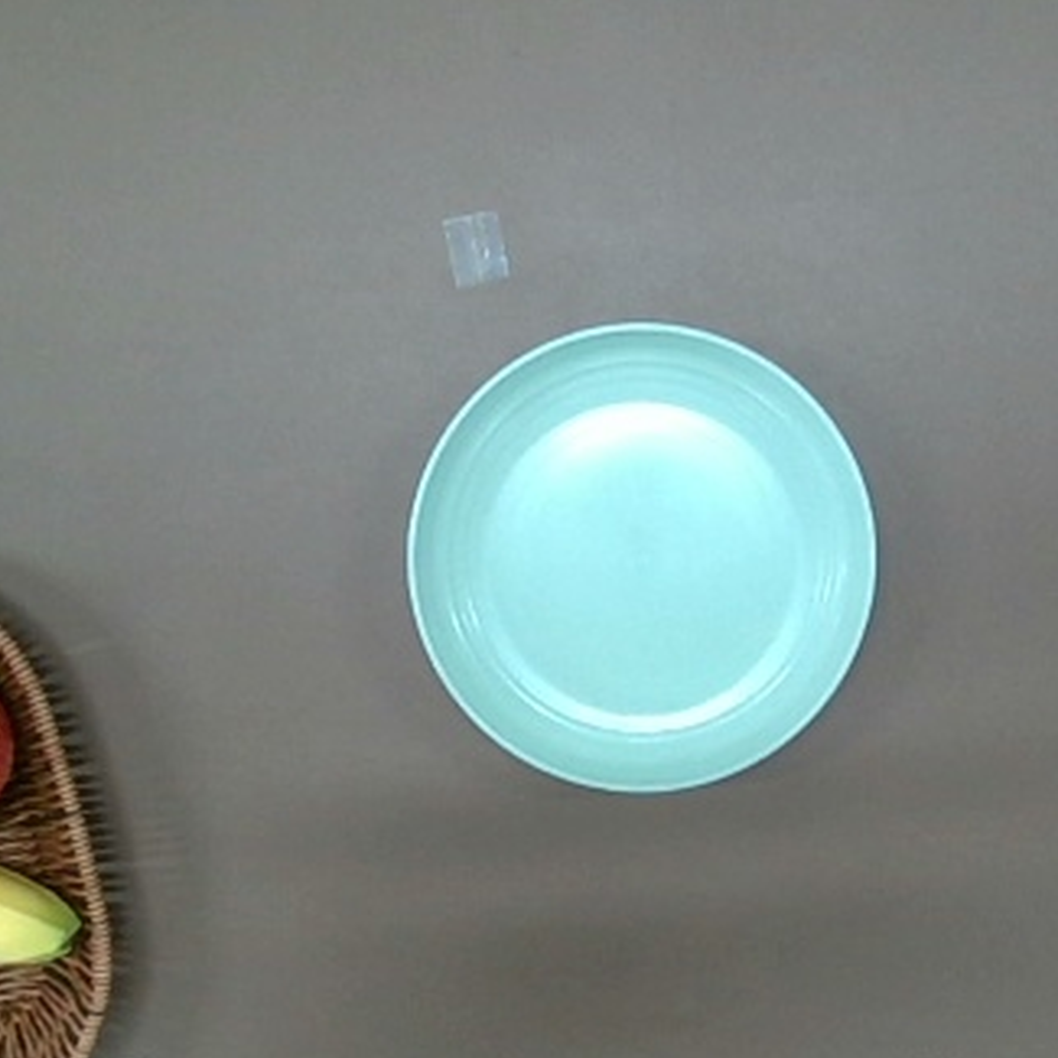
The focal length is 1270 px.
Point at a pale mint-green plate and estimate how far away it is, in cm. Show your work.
Position in the image: (642, 551)
Endpoints: (408, 558), (877, 558)
Apparent size = 877 − 408 = 469 px
Actual size ≈ 19.8 cm
Depth = focal length × actual size ÷ apparent size = 1270 × 19.8 ÷ 469 = 53.6 cm
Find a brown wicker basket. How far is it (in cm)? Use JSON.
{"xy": [17, 1046], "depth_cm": 57.3}
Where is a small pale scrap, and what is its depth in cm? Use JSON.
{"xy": [476, 245], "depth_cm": 54.6}
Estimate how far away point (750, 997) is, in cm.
57.3
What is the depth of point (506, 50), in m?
0.538
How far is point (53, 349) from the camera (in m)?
0.557
